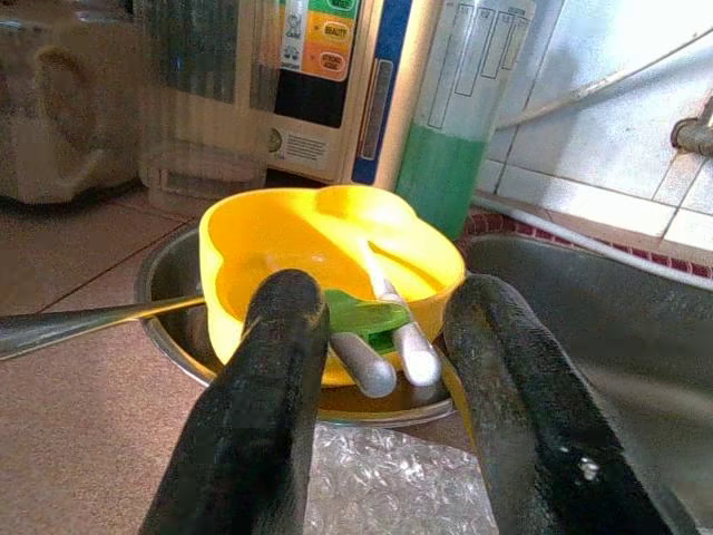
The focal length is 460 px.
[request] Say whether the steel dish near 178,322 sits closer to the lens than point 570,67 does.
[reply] yes
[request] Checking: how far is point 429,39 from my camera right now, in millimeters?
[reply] That's 296 millimeters.
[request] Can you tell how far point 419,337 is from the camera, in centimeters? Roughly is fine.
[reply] 12 centimeters, roughly.
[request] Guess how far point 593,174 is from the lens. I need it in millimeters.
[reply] It's about 481 millimeters away.
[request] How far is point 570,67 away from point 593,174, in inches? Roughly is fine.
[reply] Just about 4 inches.
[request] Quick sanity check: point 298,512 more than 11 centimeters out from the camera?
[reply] no
